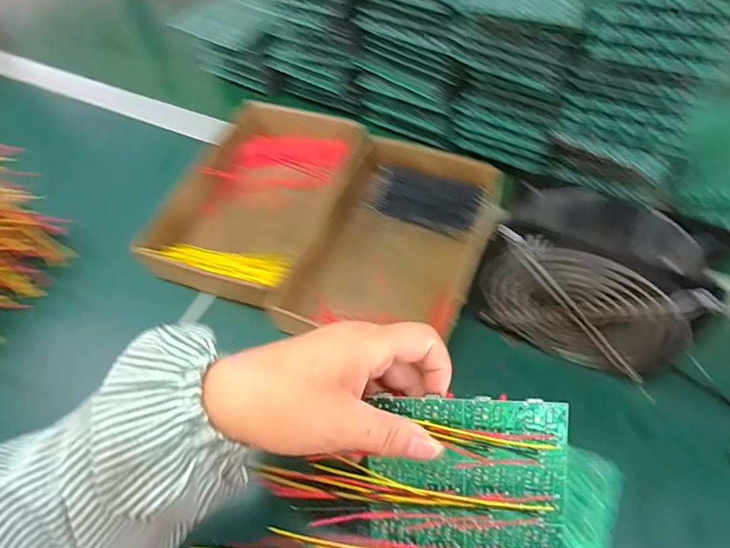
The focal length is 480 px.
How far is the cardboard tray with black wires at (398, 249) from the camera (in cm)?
45.8
